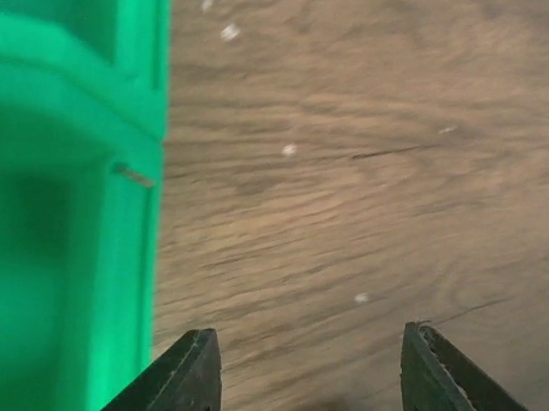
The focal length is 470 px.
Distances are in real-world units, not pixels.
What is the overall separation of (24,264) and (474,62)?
30.6 centimetres

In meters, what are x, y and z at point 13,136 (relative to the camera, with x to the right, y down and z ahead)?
(-0.075, -0.020, 0.140)

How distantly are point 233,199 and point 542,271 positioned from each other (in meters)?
0.240

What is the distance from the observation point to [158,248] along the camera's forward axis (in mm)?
203

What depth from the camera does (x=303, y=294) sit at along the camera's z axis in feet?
0.761

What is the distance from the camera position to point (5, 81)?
113 mm

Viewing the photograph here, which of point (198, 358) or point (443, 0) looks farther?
point (443, 0)

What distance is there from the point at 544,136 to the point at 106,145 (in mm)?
340

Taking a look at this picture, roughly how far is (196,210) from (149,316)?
59 millimetres

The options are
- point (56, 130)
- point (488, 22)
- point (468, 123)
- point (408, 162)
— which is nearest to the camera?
point (56, 130)

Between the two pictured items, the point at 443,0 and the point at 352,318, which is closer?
the point at 352,318

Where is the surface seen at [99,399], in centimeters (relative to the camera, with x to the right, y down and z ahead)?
(-5.1, 5.7, 14.4)

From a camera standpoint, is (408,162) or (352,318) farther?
(408,162)

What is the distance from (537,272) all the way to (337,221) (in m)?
0.174

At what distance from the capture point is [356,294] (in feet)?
0.809

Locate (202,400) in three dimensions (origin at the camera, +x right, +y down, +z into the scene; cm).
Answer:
(-1.2, 3.3, 8.2)

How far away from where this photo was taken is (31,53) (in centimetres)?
11.5

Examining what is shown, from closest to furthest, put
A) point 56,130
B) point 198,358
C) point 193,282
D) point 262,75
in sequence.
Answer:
point 198,358, point 56,130, point 193,282, point 262,75

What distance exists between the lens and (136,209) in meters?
0.162

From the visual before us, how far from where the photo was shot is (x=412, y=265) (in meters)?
0.268

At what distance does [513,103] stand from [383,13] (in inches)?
5.17

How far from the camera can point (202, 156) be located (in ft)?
0.717

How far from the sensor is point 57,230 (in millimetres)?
184
